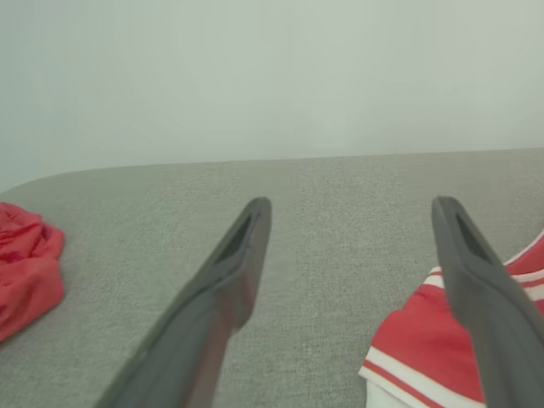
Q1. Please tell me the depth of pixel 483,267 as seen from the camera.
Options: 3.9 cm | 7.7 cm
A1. 7.7 cm

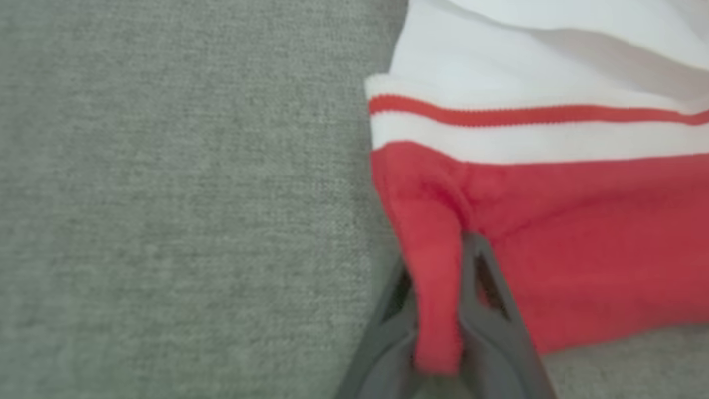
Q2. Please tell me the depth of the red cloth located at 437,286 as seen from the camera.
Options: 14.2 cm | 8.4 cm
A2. 8.4 cm

